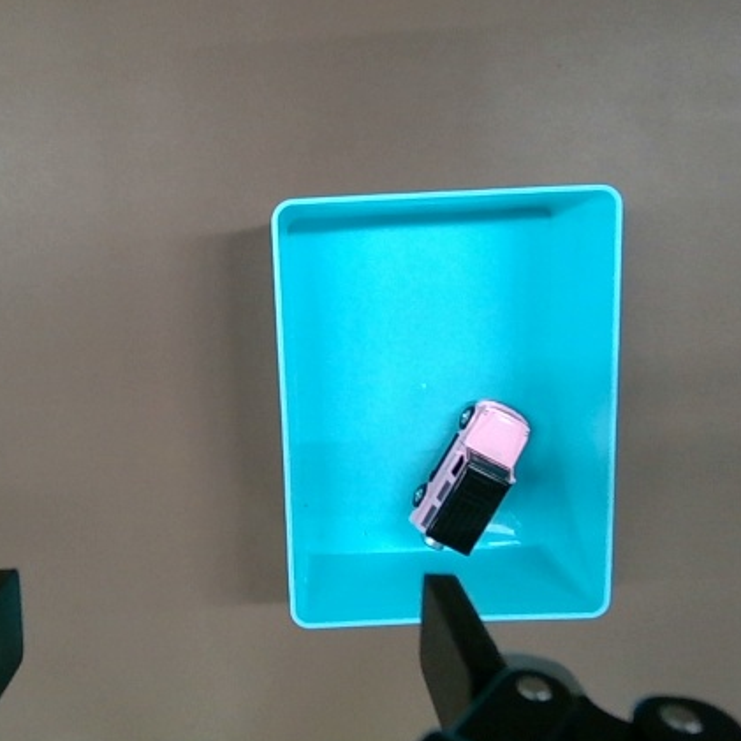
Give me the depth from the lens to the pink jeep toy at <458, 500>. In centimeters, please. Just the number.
53.3
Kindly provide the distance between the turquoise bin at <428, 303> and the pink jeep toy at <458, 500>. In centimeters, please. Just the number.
16.2
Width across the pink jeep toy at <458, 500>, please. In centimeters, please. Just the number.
5.7
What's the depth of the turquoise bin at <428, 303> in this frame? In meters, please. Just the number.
0.572
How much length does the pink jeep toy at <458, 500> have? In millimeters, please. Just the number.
129
